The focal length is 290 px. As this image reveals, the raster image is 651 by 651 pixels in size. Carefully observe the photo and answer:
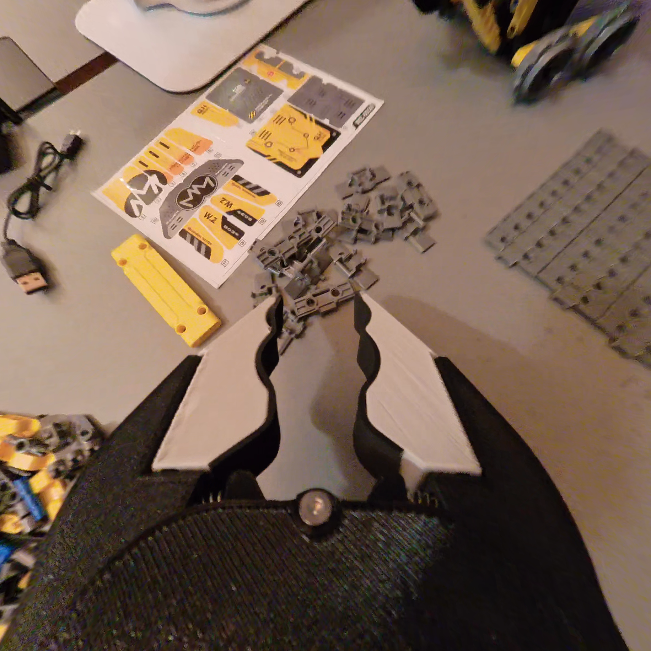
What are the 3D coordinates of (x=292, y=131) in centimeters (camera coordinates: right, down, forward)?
(-2.5, -14.8, 21.8)

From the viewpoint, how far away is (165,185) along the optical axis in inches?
8.21

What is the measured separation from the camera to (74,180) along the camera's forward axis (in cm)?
21.3

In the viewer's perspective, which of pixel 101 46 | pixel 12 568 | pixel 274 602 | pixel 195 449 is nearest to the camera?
pixel 274 602

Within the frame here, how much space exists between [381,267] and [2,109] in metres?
0.32

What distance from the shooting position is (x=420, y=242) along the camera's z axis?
184 mm

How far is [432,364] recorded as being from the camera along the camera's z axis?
91 mm

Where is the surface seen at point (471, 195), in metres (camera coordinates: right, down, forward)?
(0.098, -0.089, 0.196)

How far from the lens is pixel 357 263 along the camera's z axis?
181mm

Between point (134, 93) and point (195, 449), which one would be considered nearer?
point (195, 449)

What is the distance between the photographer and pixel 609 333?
0.16 metres

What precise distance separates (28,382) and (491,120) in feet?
1.18

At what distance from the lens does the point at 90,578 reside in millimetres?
46

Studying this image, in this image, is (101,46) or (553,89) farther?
(101,46)

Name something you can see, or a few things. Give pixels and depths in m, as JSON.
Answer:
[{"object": "sticker sheet", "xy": [237, 162], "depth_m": 0.212}]

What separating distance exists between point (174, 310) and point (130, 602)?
6.09 inches

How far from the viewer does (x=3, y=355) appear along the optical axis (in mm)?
178

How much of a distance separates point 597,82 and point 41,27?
48.1cm
